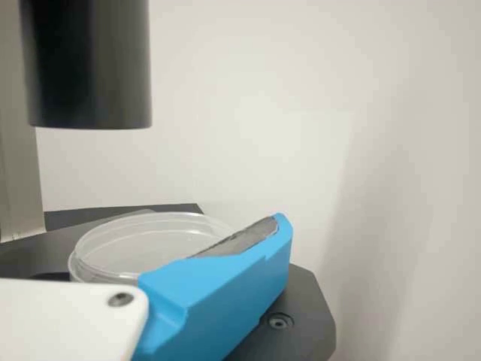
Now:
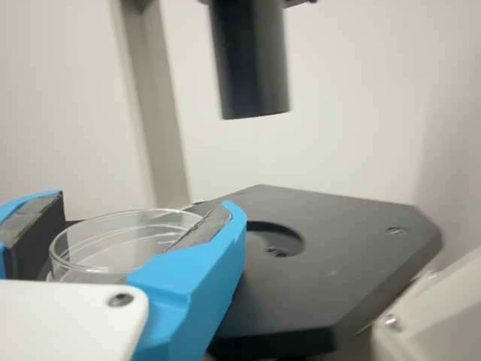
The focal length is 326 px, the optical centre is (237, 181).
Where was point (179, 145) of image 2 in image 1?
[28, 180]
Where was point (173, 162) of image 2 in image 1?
[16, 202]
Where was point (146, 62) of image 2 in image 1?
out of view
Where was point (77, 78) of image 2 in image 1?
out of view
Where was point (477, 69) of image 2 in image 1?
[394, 122]
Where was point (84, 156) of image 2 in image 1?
out of view
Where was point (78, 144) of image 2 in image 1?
out of view
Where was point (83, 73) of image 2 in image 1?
out of view
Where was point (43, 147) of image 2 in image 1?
out of view
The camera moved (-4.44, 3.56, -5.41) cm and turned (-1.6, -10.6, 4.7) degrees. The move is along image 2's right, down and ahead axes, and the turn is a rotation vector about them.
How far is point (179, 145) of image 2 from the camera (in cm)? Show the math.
In image 1: (28, 180)
Lens distortion: small
Without the rotation = (28, 180) rotated by (1.6, 10.6, -4.7) degrees = (105, 185)
Disparity in x = 105 − 179 = -74 px
Pixels from centre = 105 − 237 = -132 px
Depth = (focal length × move right − pixels from centre × move ahead) ÷ disparity = (326 × (-4.44) − (-132) × (-5.41)) ÷ (-74) = (-1447.44 − 714.12) ÷ (-74) = -2161.56 ÷ (-74) = 29.2 cm
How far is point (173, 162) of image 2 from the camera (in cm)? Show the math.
In image 1: (16, 202)
Lens distortion: small
Without the rotation = (16, 202) rotated by (1.6, 10.6, -4.7) degrees = (97, 205)
Disparity in x = 97 − 173 = -76 px
Pixels from centre = 97 − 237 = -140 px
Depth = (focal length × move right − pixels from centre × move ahead) ÷ disparity = (326 × (-4.44) − (-140) × (-5.41)) ÷ (-76) = (-1447.44 − 757.4) ÷ (-76) = -2204.84 ÷ (-76) = 29.0 cm
